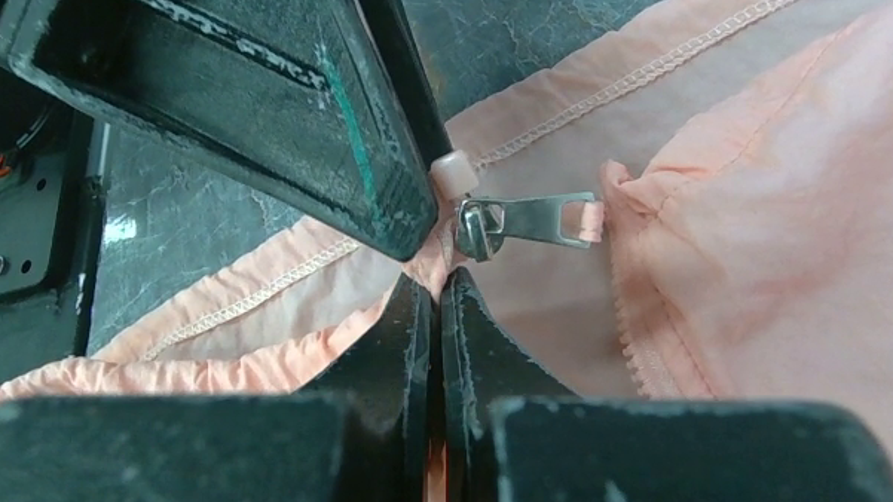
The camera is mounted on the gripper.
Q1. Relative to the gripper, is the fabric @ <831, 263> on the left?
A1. No

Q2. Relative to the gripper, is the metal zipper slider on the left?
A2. No

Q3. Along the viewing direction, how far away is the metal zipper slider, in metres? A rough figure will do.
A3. 0.14

